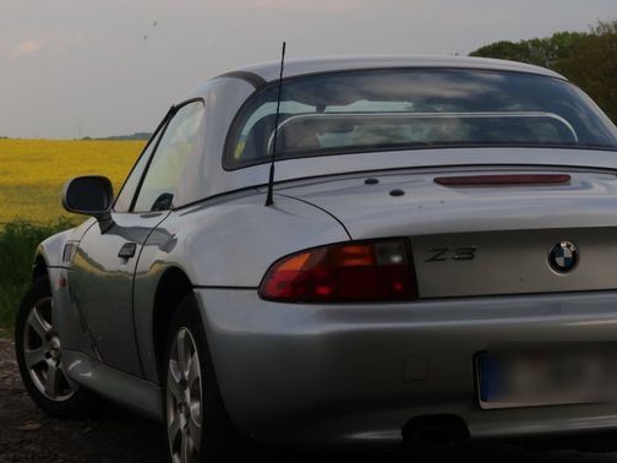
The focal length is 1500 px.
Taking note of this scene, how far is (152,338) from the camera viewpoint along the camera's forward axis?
205 inches

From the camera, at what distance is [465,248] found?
4238 millimetres

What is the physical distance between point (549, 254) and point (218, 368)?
103cm

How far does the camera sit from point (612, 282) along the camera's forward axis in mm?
4329

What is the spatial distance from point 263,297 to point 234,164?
958mm

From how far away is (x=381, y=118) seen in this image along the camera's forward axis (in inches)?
208

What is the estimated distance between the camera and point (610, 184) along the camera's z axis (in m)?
4.75

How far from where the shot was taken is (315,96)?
17.6 feet

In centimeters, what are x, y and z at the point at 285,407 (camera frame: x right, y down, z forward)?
(-6, 50, 424)

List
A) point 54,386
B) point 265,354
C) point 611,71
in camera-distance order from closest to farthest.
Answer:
point 265,354 < point 54,386 < point 611,71

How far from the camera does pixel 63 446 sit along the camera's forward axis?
254 inches

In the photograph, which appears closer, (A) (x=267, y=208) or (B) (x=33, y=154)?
(A) (x=267, y=208)

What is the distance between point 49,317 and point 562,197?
3.50 meters

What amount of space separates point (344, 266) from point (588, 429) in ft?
2.79

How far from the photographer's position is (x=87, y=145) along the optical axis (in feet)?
160

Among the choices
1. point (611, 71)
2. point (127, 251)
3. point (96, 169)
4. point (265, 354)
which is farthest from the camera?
point (611, 71)

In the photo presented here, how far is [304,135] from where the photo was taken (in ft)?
17.0

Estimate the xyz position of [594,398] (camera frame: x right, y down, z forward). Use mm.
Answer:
(823, 481, 4306)

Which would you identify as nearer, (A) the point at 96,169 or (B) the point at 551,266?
(B) the point at 551,266

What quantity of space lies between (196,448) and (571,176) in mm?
1483

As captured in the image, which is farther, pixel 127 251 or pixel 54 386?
pixel 54 386

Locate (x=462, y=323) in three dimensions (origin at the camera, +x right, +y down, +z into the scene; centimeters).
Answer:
(43, 26, 414)

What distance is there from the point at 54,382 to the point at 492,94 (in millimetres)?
2811
